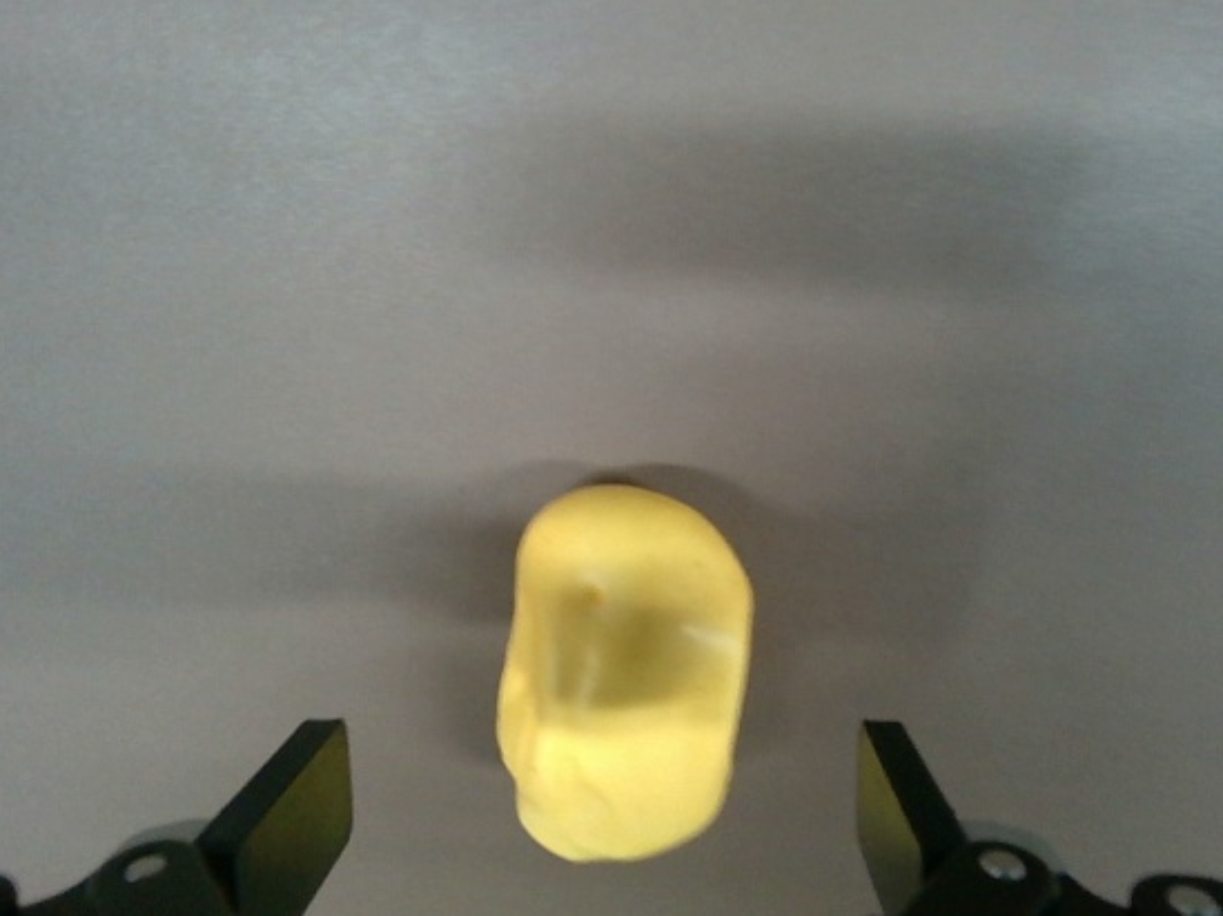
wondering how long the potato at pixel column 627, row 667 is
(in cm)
Roughly 7.9 centimeters.
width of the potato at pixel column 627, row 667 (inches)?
Probably around 2.0 inches.
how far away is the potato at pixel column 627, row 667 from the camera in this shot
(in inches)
Approximately 6.6 inches.
